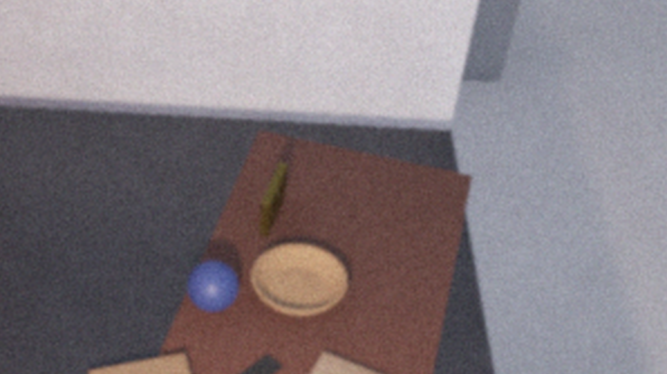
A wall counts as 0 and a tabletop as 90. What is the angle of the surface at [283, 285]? 89°
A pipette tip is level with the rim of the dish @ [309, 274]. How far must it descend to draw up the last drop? 0.018 m
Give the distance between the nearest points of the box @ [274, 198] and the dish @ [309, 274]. 0.036 m
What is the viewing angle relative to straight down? 50°
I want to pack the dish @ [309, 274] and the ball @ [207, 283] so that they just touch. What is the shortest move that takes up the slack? 0.019 m
